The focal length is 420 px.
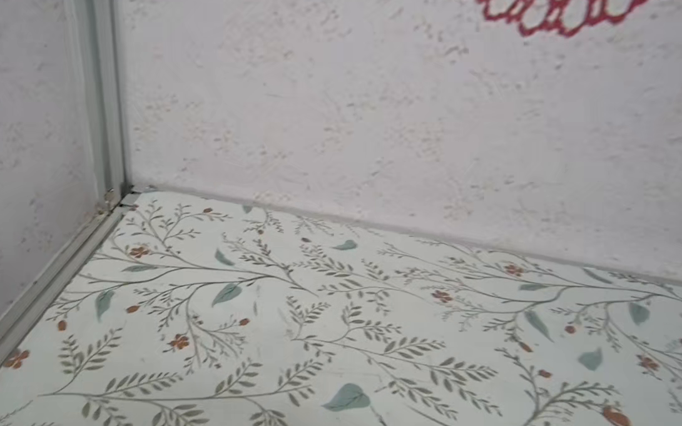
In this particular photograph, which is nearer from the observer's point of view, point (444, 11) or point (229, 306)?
point (229, 306)

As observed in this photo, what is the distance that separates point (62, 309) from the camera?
26.1cm

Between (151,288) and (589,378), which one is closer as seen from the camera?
(151,288)

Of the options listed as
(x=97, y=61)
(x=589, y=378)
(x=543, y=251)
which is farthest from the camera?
(x=543, y=251)

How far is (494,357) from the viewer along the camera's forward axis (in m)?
0.334

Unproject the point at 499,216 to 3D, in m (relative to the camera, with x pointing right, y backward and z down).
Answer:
(0.154, -0.496, 0.008)

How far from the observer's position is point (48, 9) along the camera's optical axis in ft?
1.052

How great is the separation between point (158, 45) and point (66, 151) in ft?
0.436

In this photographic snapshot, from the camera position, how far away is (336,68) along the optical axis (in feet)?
1.396

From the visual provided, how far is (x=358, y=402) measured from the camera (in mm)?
267

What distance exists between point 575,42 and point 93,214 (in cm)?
46.8

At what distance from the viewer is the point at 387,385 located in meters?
0.285

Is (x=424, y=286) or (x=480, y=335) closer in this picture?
(x=480, y=335)

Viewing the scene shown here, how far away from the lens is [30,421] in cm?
19.0

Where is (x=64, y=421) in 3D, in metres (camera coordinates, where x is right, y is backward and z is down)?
(-0.154, -0.197, 0.109)

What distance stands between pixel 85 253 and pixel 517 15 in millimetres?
406

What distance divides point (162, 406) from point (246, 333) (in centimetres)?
8.1

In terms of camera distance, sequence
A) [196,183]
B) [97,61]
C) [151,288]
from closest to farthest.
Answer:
1. [151,288]
2. [97,61]
3. [196,183]

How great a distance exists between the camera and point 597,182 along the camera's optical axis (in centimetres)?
48.3

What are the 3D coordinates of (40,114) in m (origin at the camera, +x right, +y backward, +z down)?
(-0.257, -0.325, -0.083)

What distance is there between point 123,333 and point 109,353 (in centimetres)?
1.9

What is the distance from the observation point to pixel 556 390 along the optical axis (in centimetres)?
32.3

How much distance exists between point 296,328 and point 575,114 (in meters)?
0.313
